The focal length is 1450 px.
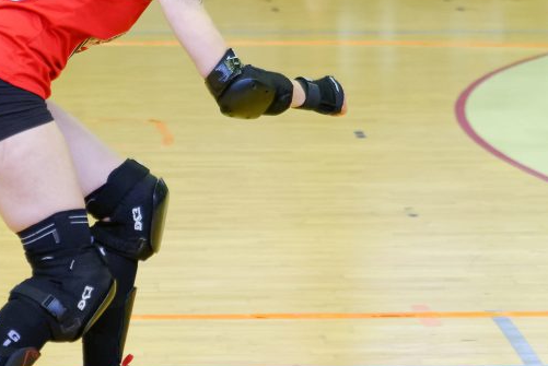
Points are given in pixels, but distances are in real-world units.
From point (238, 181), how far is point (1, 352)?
9.38 ft

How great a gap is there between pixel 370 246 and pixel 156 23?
17.4 ft

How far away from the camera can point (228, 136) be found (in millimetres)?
6597

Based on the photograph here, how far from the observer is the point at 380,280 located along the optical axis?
14.9 feet

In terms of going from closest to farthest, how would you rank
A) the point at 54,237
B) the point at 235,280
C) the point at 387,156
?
the point at 54,237
the point at 235,280
the point at 387,156

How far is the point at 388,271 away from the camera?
4.64 meters

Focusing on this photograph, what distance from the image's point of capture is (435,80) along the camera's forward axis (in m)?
7.82

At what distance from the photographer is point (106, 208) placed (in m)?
3.17

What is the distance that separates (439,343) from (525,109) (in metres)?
3.32

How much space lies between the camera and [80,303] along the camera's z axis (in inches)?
117

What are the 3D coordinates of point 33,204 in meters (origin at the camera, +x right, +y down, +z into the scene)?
(-0.49, 0.04, 2.97)

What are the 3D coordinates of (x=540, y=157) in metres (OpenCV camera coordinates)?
(1.14, -0.11, 6.17)

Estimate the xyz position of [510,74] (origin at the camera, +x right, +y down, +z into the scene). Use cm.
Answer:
(131, -60, 796)

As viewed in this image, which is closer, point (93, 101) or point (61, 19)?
point (61, 19)

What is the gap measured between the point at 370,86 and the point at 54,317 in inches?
190

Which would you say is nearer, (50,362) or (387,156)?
(50,362)

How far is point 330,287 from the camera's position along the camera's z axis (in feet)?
14.7

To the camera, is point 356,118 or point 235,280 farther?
point 356,118

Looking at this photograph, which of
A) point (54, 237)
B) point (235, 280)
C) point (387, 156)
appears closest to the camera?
point (54, 237)

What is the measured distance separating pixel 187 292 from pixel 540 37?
5.21m

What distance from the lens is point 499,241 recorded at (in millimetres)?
4948

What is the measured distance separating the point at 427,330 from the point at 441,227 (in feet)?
3.57

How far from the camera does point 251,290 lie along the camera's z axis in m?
4.46
